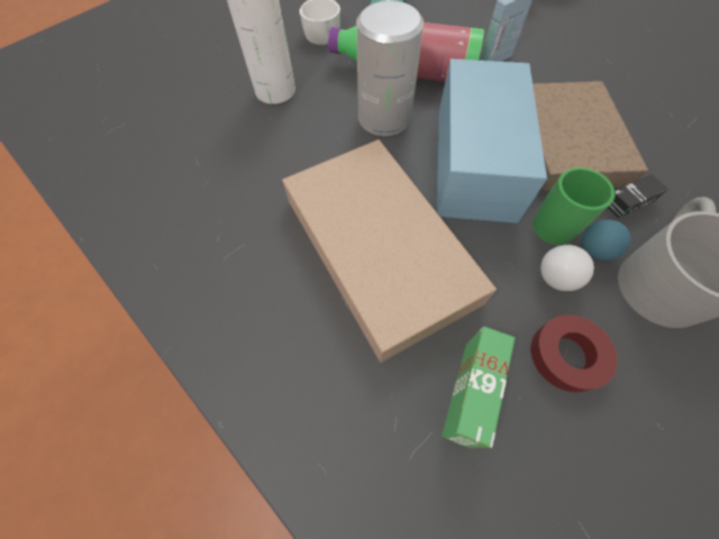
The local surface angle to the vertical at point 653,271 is 1 deg.
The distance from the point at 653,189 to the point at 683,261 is 8.0 centimetres.
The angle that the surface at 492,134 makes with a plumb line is 90 deg.
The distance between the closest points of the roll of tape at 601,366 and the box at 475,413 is 3.4 centimetres.
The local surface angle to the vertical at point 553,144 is 90 deg.
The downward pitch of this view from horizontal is 63 deg.
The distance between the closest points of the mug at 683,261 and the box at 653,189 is 2.8 centimetres.
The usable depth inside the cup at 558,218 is 5.6 centimetres.
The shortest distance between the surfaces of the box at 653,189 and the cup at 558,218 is 4.4 centimetres.
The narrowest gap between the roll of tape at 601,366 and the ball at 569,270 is 2.4 centimetres.
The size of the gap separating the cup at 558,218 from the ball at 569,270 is 1.7 centimetres.
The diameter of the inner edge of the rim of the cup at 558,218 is 4.3 centimetres.
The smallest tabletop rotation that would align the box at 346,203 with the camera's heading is 27 deg.
